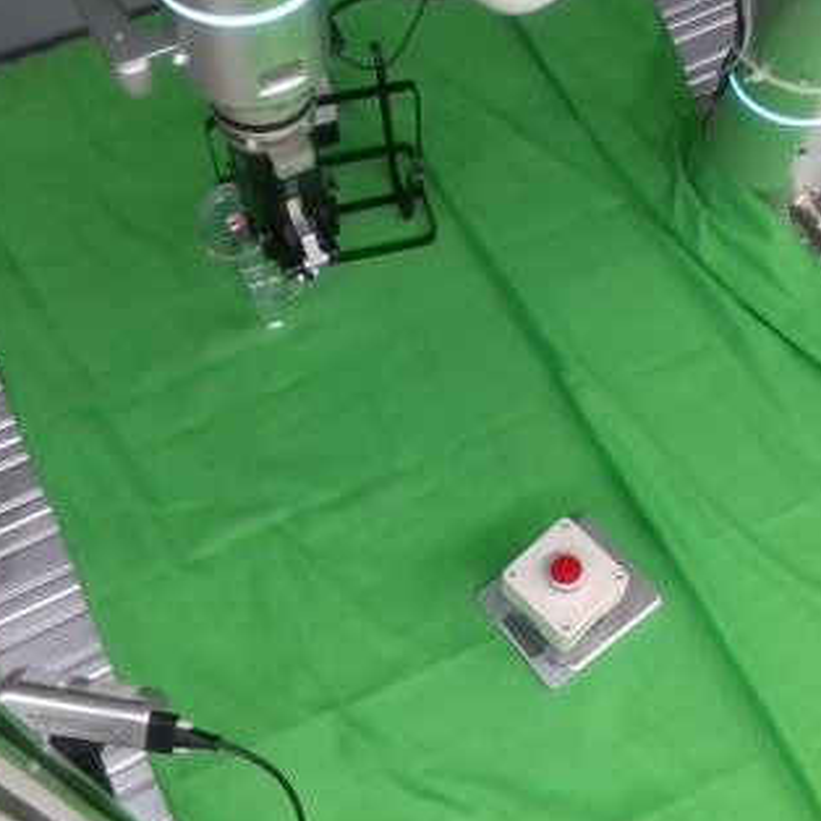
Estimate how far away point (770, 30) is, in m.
1.010
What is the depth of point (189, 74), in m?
0.734
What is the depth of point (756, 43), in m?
1.032
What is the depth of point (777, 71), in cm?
103.3
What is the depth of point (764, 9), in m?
1.007
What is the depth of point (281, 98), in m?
0.740
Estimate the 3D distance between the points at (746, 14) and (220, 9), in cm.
53.7
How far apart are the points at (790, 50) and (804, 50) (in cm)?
1.1
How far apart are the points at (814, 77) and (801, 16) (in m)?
0.063
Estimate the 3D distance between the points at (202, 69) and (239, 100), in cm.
2.8
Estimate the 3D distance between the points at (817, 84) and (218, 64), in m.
0.551
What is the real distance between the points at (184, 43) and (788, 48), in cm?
53.1
